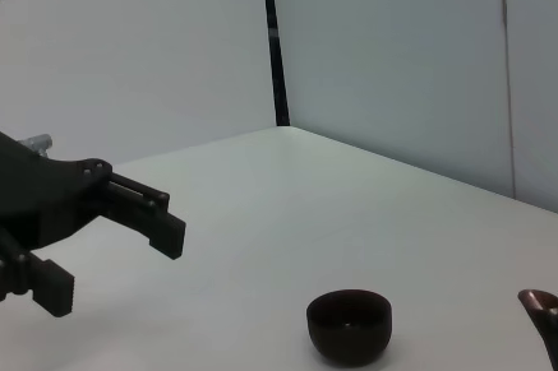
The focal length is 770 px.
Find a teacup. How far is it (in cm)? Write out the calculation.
Pixel: (349, 324)
Endpoints: (308, 328), (391, 328)
Size in pixels = 391 - 308 = 83 px
Real size ≈ 4.8 cm
Distance = focal length × real size / size in pixels = 770 × 4.8 / 83 = 44.5 cm
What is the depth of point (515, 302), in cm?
51.3
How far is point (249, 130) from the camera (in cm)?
101.2
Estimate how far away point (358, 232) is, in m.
0.652
